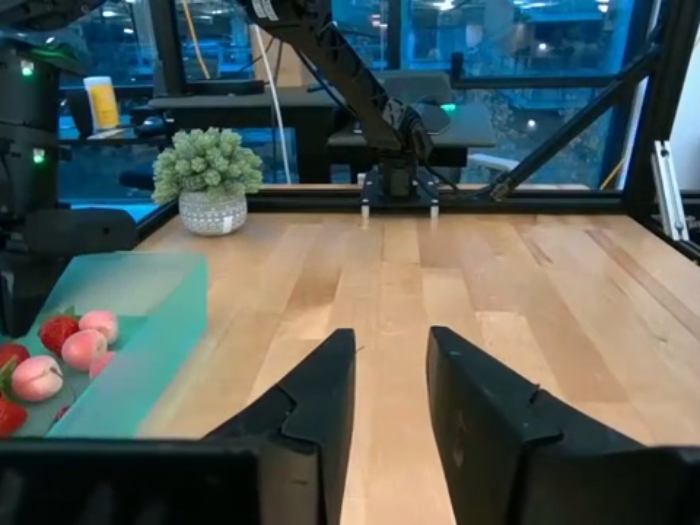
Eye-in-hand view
Q1. Can you measure the pale pot seen at <213, 216> to the produce seen at <25, 371> in millimetres? Just the number.
A1. 342

Q2. Tell me the distance between the camera and the pale pot seen at <213, 216>. I need it in millimetres. Just the number.
A2. 652

Q3. Say which is more distant from the camera: the produce seen at <25, 371> or pixel <432, 247>.
A3. pixel <432, 247>

Q4. What's the straight distance from pixel <13, 270> over to pixel <299, 379> in millimetres? Just the number.
A4. 347

Q5. In this picture, how far from the camera is pixel <299, 379> in millimetres? Just the number.
A5. 76

Q6. If I drew a straight line from pixel <438, 188> to pixel <576, 344>, how long would it be in millimetres? Just the number.
A6. 430

Q7. How far back is pixel <341, 201> relative to pixel <576, 344>, as seen by the camera in millimetres? Just the number.
A7. 357

